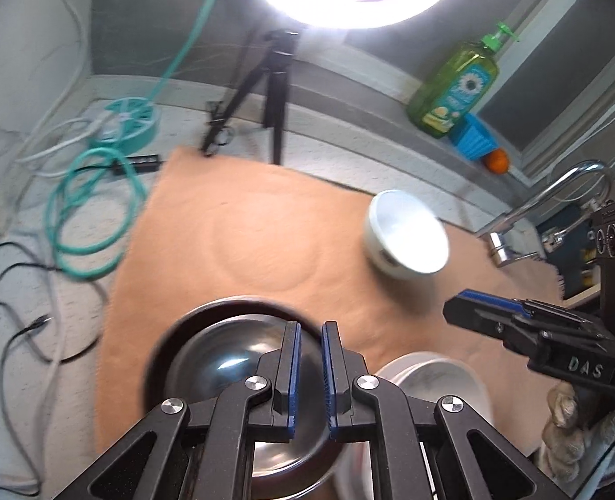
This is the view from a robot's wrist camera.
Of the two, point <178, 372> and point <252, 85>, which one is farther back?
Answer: point <252, 85>
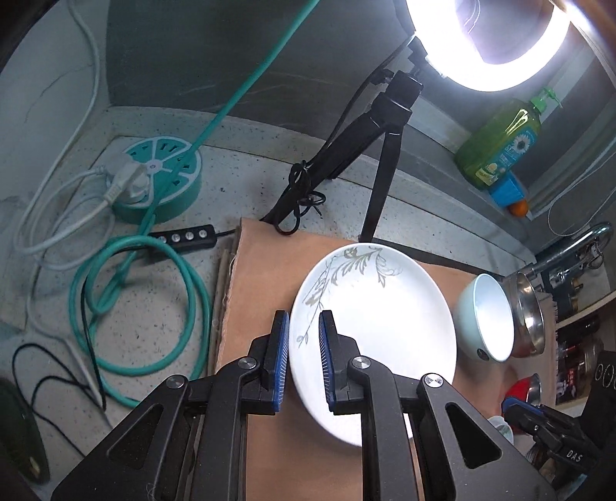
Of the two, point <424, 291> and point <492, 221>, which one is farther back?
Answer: point <492, 221>
